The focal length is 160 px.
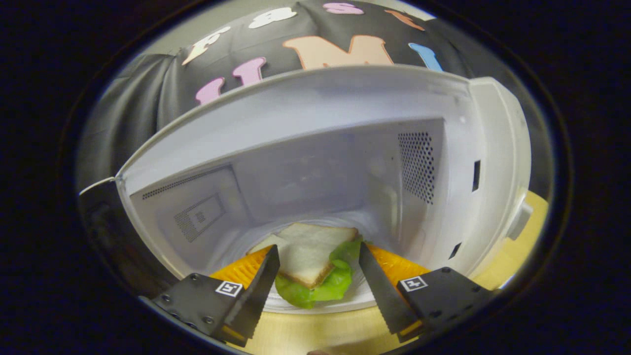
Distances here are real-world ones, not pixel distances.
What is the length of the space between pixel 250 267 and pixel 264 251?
30 mm

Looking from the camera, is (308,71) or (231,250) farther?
(231,250)

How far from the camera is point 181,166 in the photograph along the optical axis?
0.064 meters

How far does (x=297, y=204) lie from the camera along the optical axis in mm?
379

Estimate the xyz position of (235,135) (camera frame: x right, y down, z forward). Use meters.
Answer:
(-0.035, -0.023, 0.060)

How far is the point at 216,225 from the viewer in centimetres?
23.2

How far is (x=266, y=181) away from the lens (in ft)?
1.178

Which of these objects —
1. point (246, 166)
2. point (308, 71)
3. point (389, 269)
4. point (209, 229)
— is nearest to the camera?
point (308, 71)

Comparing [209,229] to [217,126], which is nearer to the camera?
[217,126]

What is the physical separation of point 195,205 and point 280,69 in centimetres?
46.2

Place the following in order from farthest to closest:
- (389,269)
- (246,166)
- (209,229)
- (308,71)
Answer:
(246,166) → (209,229) → (389,269) → (308,71)

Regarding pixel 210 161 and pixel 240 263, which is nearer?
pixel 210 161

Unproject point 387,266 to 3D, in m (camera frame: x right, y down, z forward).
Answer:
(0.052, 0.071, 0.093)

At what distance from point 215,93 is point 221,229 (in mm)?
498

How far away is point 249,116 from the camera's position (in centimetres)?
5.7

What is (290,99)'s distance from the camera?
0.054 metres

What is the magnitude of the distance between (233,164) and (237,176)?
0.034 metres

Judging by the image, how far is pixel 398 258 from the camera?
101 millimetres

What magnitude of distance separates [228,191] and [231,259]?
6.84 inches

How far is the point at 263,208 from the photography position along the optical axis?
1.227ft

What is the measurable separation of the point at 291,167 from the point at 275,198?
0.095 meters

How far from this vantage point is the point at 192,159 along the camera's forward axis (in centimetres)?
6.3

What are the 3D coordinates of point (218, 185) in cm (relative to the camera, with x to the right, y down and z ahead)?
(-20.5, 0.9, 28.4)
